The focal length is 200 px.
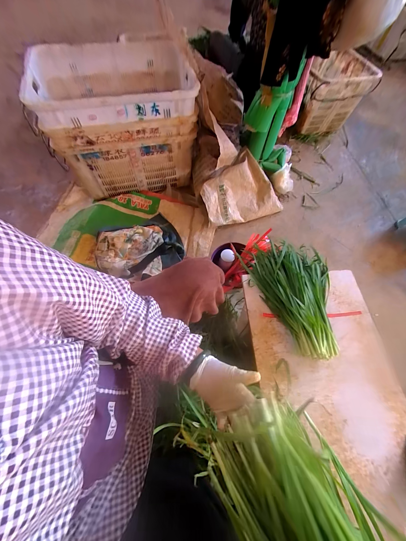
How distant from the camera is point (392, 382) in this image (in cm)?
57.6

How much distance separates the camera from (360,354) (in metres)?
0.603

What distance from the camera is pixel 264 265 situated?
71.4cm

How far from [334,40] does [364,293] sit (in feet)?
3.609

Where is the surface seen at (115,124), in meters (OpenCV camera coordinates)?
(-0.348, -0.583, 0.788)

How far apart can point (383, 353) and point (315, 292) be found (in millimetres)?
271

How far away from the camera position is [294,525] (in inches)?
9.22

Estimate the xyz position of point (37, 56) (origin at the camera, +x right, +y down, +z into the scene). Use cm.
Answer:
(-67.8, -87.5, 81.1)

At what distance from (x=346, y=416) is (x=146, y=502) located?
0.533 m

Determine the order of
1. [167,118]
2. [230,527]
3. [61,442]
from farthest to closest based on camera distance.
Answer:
[167,118], [230,527], [61,442]

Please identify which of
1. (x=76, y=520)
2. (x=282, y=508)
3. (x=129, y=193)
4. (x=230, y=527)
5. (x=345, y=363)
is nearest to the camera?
(x=282, y=508)

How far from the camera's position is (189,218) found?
120.2 cm

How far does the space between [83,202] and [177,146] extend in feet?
2.145

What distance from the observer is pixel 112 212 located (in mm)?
1107

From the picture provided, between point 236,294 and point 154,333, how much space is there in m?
0.591

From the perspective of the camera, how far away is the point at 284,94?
3.285 ft

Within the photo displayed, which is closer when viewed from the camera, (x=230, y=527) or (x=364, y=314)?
(x=230, y=527)

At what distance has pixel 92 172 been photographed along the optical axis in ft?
3.188

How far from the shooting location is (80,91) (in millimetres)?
885

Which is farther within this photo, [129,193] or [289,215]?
[289,215]

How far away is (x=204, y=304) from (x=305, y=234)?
0.989 m

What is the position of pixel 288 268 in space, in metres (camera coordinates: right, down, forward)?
(0.288, -0.005, 0.668)

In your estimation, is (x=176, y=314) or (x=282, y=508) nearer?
(x=282, y=508)
